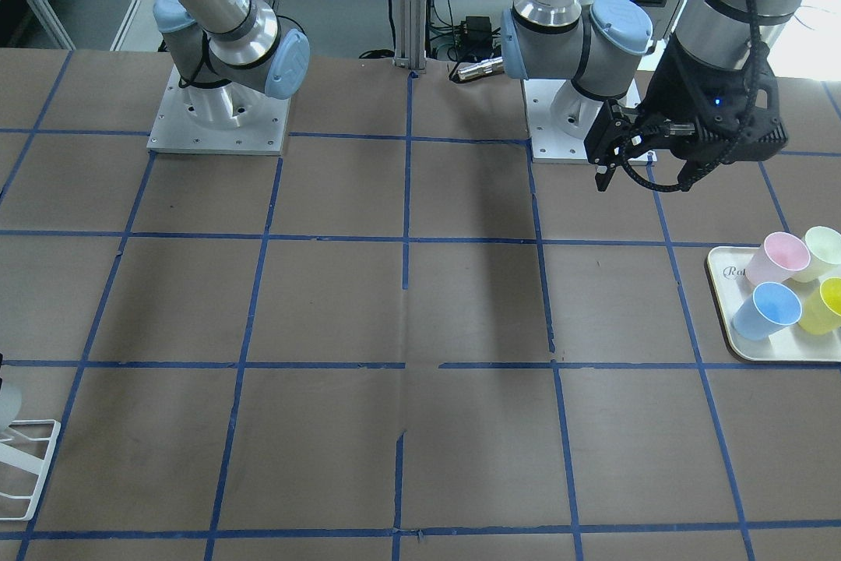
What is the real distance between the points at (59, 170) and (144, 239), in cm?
24.5
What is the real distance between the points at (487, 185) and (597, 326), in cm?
34.3
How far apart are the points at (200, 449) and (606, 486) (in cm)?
58.3
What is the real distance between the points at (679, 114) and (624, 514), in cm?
55.5
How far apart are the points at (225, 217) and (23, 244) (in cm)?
33.5
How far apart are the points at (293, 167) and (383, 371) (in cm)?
45.3
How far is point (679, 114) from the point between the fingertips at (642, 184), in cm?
12.8
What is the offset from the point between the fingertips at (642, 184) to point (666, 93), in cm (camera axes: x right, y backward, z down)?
-2.3, 12.2, -5.4
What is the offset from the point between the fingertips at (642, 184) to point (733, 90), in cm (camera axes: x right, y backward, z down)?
1.1, 16.5, -4.1
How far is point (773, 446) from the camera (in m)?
0.815
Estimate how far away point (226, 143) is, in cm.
104.3
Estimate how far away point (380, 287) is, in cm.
91.9
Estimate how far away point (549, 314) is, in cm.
90.8
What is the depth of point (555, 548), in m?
0.734
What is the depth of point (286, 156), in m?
1.049
